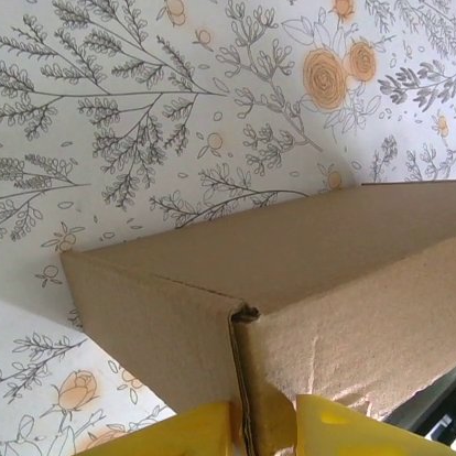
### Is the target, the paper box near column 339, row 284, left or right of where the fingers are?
right

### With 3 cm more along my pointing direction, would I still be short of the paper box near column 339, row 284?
no

